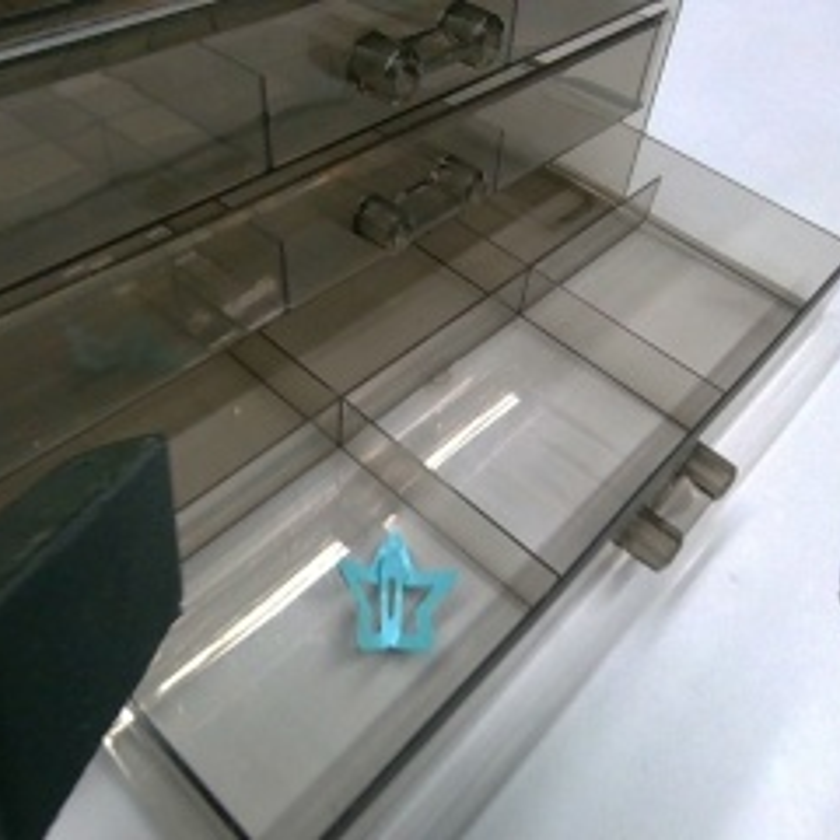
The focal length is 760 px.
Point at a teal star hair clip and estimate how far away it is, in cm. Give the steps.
Position in the image: (379, 582)
Edge pixels: (370, 648), (408, 546)
Apparent size = sqrt((408 - 370)**2 + (648 - 546)**2) = 109 px
Physical size ~ 2.4 cm
Depth = focal length * physical size / apparent size = 760 * 2.4 / 109 = 16.7 cm
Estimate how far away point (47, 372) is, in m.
0.125
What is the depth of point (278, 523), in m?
0.171
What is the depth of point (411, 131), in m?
0.163
